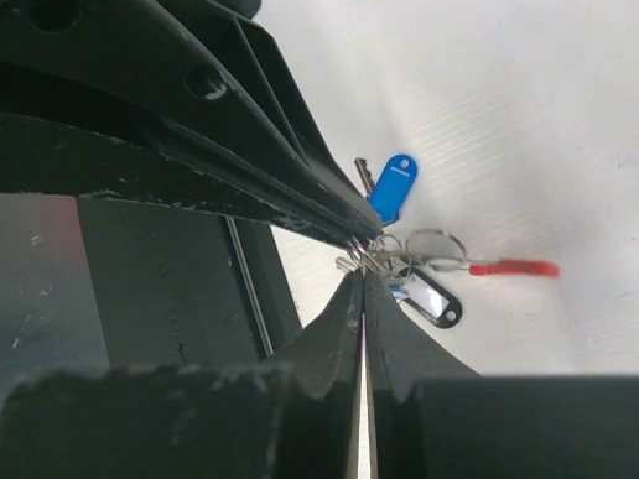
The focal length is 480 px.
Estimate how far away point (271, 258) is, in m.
0.349
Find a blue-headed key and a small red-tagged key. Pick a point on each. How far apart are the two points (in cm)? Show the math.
Blue-headed key: at (386, 198), depth ≈ 31.8 cm
Small red-tagged key: at (505, 266), depth ≈ 29.5 cm
Offset in the image plane ≈ 8.4 cm
Depth offset = 31.8 - 29.5 = 2.3 cm
Straight-line distance = sqrt(offset in the image plane^2 + depth offset^2) = sqrt(8.4^2 + 2.3^2) = 8.7 cm
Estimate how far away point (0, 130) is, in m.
0.086
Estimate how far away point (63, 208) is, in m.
0.408
